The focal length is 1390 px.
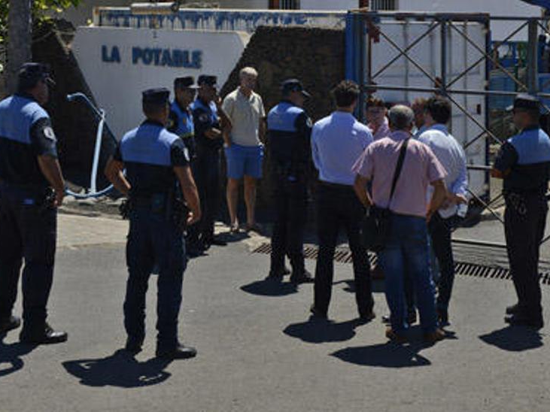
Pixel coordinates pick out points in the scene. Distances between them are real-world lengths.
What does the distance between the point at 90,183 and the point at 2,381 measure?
9023 millimetres

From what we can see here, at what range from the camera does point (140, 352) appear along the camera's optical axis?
9021mm

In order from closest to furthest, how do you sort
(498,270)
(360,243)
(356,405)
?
(356,405)
(360,243)
(498,270)

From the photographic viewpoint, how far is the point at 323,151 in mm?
10144

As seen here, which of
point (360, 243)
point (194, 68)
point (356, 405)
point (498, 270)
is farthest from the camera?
point (194, 68)

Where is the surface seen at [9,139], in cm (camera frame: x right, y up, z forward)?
(-174, 44, 905)

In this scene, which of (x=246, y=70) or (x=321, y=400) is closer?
(x=321, y=400)

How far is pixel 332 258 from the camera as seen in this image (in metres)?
10.2

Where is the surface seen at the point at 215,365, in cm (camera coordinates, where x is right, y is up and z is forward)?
(-38, -101, 875)

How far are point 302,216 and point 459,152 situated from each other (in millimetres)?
1966

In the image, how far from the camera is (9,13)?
1732cm

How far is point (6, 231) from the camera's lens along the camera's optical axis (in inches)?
367

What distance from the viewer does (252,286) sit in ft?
37.6

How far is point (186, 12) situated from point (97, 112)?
5.74 ft

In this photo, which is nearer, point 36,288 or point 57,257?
point 36,288

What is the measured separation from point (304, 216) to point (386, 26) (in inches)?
171

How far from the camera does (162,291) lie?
8.91 meters

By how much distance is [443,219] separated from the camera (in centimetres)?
1027

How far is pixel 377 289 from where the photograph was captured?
11640 mm

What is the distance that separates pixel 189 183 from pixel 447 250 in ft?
7.91

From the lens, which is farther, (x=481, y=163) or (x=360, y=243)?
(x=481, y=163)

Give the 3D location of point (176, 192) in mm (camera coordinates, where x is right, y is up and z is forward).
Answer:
(-634, 89, 8902)

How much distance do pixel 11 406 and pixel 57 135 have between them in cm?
1189
